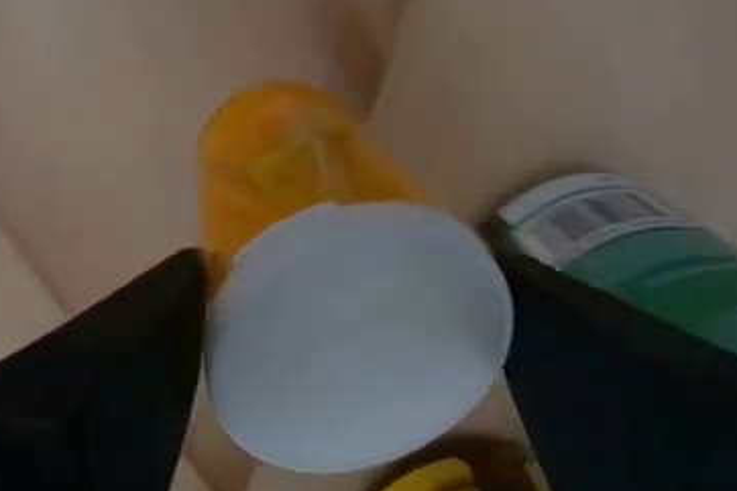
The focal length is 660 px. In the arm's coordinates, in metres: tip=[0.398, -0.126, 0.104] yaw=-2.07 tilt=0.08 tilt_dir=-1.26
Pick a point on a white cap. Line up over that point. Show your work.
White cap: pixel (361, 316)
Going straight down, the gripper lands at: (360, 285)
Error right in the image ≈ -0.002 m
Error up in the image ≈ 0.004 m
Image right, in the arm's axes = (cos(yaw), sin(yaw)) = (cos(-2.07), sin(-2.07)) = (-0.479, -0.878)
Image up, in the arm's axes = (-sin(yaw), cos(yaw)) = (0.878, -0.479)
Move = error right × image right + error up × image up = -0.002 × (-0.479, -0.878) + 0.004 × (0.878, -0.479) = (0.004, 0.000) m
Target = tip + move = (0.398, -0.126) + (0.004, 0.000) = (0.402, -0.126) m
Length of the move = √(0.004² + 0.000²) = 0.004 m
Lined up already (within 0.02 m)? 0.004 < 0.02, so yes
